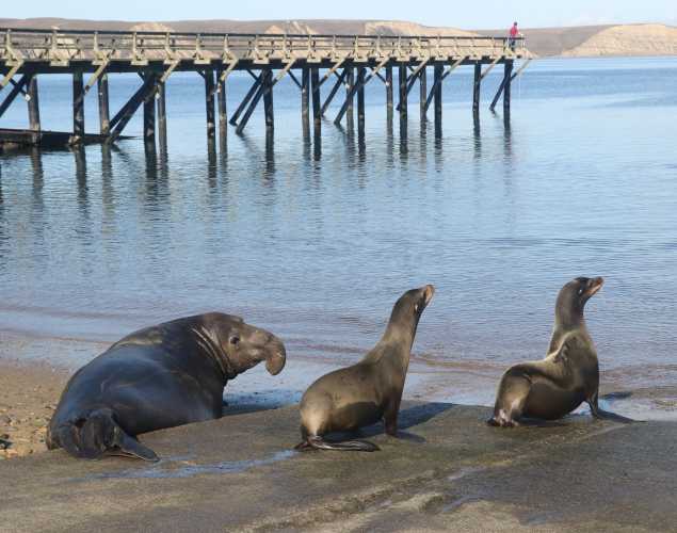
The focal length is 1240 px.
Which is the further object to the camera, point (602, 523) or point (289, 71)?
point (289, 71)

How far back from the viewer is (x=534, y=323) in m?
13.3

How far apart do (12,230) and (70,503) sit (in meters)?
16.6

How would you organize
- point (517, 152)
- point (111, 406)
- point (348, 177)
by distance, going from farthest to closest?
point (517, 152), point (348, 177), point (111, 406)

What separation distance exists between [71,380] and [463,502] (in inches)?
118

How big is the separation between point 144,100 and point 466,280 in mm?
24256

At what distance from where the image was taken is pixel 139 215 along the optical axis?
23922 millimetres

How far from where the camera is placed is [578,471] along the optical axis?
616 centimetres

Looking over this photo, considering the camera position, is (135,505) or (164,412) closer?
(135,505)

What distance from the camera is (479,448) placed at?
6676mm

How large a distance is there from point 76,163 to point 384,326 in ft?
73.4

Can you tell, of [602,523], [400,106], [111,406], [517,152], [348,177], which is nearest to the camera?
[602,523]

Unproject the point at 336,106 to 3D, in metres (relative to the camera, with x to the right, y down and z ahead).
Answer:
(-0.13, -9.83, 76.19)

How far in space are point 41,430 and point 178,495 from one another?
2710 millimetres

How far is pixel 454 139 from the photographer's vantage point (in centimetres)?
4334

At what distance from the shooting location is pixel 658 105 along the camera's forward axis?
2653 inches

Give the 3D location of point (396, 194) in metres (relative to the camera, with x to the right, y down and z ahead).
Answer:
(1.25, -1.57, 27.11)

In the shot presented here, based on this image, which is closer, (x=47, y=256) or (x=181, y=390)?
(x=181, y=390)

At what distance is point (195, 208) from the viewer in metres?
25.0

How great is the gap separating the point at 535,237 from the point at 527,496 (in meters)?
14.9

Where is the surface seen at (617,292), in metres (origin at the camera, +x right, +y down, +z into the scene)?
(3.35, 0.31, 14.91)

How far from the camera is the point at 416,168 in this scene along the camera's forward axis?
3275cm

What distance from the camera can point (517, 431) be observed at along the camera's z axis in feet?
23.2
